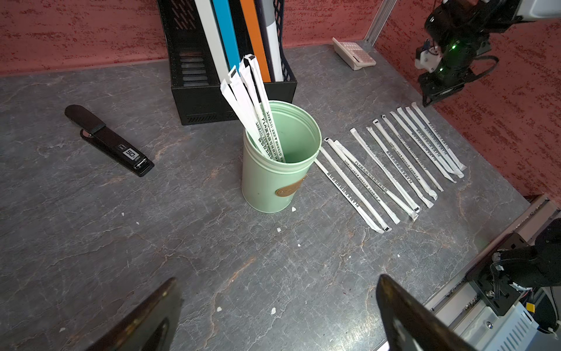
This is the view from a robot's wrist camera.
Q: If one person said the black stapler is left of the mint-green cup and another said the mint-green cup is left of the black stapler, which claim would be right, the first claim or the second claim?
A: the first claim
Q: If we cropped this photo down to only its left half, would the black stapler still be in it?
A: yes
